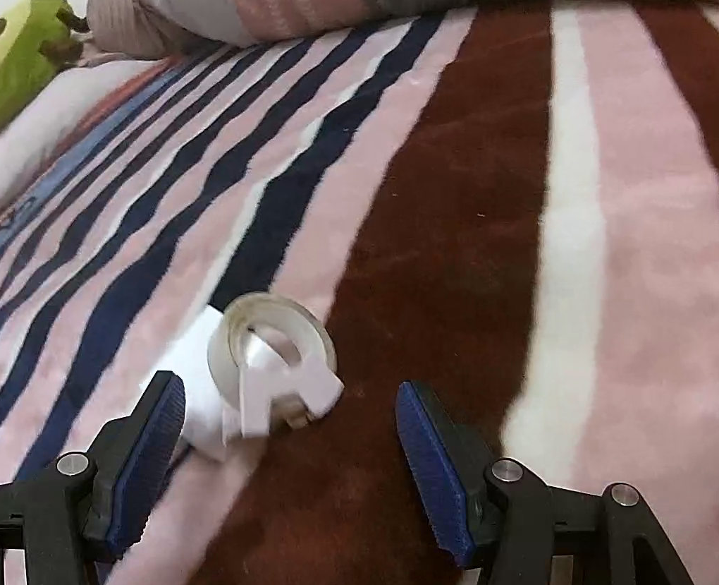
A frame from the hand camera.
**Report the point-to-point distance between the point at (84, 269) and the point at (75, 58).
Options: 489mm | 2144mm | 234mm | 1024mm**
489mm

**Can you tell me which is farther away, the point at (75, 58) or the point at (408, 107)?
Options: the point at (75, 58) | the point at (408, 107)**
the point at (75, 58)

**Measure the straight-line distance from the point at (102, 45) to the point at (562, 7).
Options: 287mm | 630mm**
630mm

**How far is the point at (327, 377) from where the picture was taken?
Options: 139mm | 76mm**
139mm

